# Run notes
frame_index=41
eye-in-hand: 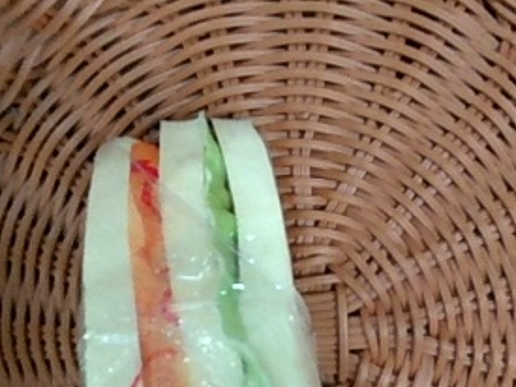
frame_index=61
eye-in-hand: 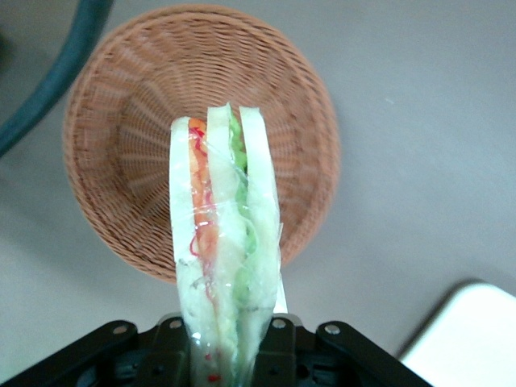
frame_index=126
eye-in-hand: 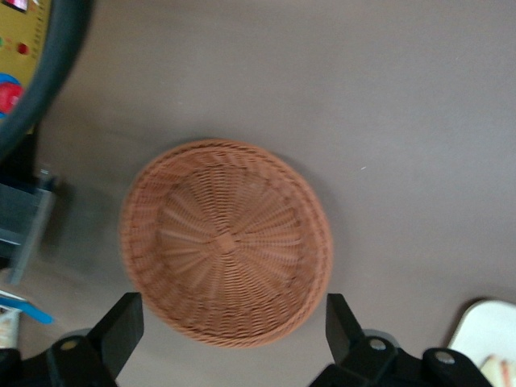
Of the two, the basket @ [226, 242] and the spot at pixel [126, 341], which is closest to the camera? The spot at pixel [126, 341]
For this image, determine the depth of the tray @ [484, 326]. 0.423 m
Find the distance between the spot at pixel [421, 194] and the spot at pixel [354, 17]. 0.235 m
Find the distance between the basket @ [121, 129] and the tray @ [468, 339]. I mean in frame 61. 0.494 m
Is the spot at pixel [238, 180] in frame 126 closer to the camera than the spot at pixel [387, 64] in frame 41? No
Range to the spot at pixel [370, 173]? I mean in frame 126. 0.410 m
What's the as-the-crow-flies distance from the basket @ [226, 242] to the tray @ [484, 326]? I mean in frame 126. 0.371 m
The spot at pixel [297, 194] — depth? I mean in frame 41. 0.219 m
